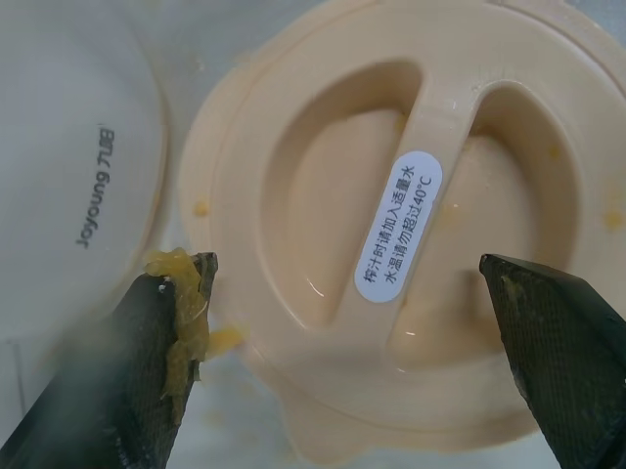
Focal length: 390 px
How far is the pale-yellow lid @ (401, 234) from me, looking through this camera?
It's about 9.7 cm away.
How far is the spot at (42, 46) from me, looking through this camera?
It's about 10.2 cm away.
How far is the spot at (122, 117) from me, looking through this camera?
It's about 12.2 cm away.
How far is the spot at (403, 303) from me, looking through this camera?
It's about 11.0 cm away.
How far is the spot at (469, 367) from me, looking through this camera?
It's about 9.6 cm away.
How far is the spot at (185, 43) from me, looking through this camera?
It's about 14.5 cm away.
